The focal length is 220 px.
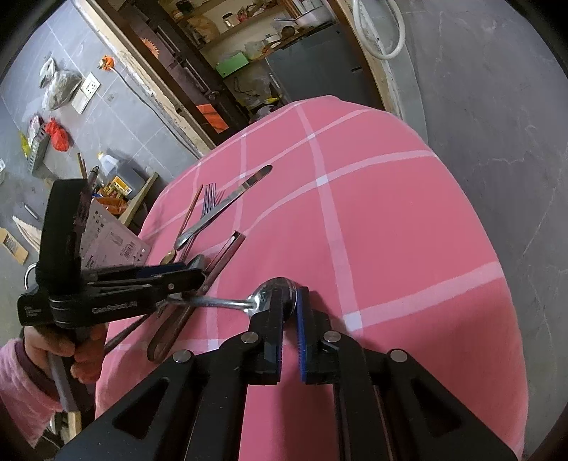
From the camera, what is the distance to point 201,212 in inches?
11.04

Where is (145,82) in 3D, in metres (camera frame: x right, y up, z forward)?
(-0.473, 0.530, 0.483)

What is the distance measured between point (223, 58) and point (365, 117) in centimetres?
185.6

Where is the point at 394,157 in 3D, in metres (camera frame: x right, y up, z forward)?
(0.083, 0.062, 0.144)

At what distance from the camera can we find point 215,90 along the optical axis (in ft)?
3.826

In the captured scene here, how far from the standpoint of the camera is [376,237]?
4.64 inches

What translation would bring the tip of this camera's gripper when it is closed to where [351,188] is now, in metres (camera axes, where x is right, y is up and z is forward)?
(0.045, 0.072, 0.015)

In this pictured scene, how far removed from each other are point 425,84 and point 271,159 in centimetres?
68.5

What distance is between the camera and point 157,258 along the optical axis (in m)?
0.279

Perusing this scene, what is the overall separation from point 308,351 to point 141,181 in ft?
2.915

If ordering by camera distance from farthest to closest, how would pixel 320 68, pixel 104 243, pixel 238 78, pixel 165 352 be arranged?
pixel 238 78
pixel 320 68
pixel 104 243
pixel 165 352

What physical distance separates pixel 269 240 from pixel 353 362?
4.45 inches

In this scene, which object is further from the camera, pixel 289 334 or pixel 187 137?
pixel 187 137

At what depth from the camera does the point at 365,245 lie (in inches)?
4.67

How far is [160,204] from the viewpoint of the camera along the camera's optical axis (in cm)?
37.6

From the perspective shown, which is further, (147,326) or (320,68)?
(320,68)

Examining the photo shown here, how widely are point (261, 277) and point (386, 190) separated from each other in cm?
10.2

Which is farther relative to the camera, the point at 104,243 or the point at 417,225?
the point at 104,243

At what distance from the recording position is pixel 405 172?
13.3 cm

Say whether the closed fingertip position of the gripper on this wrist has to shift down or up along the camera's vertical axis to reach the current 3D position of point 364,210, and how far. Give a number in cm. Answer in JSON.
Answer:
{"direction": "up", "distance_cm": 5.4}

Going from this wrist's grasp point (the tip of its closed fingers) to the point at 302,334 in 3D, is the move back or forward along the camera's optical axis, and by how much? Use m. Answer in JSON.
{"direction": "back", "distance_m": 0.046}

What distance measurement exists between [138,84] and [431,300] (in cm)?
88.8

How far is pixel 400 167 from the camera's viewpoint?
0.137 meters

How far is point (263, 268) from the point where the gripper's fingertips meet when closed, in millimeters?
32

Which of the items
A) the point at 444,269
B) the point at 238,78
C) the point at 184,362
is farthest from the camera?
the point at 238,78

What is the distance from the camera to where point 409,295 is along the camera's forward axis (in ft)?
0.307

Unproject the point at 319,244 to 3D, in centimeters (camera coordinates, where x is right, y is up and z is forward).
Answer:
(2.1, -0.4, 13.5)
